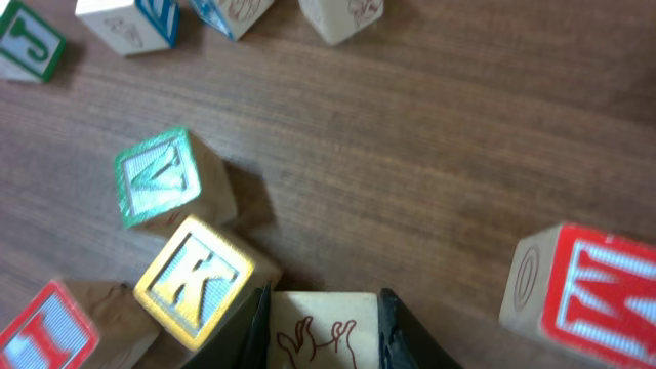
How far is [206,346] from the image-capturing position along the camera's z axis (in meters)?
0.062

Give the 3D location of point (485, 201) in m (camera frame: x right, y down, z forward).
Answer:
(0.059, 0.006, 0.121)

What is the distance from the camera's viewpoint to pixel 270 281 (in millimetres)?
114

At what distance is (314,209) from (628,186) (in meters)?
0.112

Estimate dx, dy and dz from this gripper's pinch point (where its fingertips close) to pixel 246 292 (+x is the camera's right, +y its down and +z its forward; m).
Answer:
(-0.023, -0.002, 0.005)

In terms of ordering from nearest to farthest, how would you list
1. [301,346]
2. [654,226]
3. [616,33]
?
[301,346]
[654,226]
[616,33]

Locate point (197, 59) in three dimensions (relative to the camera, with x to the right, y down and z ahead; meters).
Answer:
(-0.064, -0.062, 0.166)

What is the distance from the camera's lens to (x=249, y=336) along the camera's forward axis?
0.068 metres

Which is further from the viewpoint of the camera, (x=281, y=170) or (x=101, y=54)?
(x=101, y=54)

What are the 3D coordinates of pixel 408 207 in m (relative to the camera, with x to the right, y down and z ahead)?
(0.032, 0.009, 0.126)

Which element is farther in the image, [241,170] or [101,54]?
[101,54]

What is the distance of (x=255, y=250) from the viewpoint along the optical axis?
129 mm

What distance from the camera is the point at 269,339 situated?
8.6cm

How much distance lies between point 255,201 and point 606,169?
0.430 ft

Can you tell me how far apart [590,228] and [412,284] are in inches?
2.51

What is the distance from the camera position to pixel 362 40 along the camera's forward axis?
15.4 cm

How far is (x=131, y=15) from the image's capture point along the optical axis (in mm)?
151

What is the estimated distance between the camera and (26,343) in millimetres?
103

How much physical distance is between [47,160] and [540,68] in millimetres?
229

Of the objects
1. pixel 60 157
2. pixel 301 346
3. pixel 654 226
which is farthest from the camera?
pixel 60 157

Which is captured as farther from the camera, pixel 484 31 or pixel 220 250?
pixel 484 31

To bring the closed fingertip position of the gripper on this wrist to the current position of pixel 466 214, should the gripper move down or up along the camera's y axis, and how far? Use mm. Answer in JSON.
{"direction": "up", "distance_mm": 24}

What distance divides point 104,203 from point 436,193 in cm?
14.4

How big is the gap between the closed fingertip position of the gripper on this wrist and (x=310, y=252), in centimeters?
3.3

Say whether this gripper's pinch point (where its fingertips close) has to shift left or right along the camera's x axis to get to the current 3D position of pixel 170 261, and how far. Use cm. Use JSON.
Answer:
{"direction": "left", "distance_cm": 4.8}

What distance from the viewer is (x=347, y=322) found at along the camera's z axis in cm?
8.8

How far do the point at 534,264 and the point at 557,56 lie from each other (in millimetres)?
93
